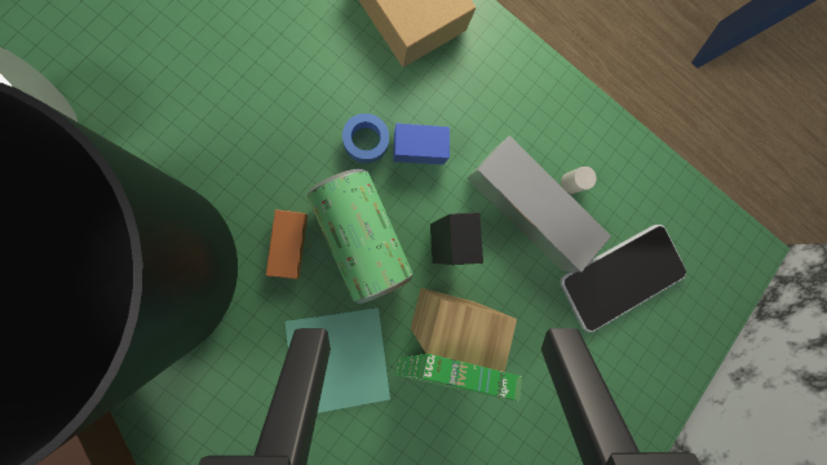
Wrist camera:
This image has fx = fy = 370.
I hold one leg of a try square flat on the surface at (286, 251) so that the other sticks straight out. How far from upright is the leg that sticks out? 0 degrees
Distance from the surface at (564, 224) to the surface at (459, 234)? 0.143m
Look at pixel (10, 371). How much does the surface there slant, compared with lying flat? 86 degrees
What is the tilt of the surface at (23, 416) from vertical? 4 degrees
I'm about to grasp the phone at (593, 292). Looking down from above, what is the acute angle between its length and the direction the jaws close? 27 degrees
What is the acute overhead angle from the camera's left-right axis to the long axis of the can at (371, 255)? 66 degrees
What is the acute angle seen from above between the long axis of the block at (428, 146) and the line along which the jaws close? 1 degree
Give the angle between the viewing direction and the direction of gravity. 8 degrees
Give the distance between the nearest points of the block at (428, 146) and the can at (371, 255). 0.035m
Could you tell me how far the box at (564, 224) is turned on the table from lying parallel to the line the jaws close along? 43 degrees
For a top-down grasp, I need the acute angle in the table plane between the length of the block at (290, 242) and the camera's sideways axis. 84 degrees
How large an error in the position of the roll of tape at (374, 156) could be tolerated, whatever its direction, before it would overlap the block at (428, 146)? 0.006m
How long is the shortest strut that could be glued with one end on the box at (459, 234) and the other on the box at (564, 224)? 0.049m
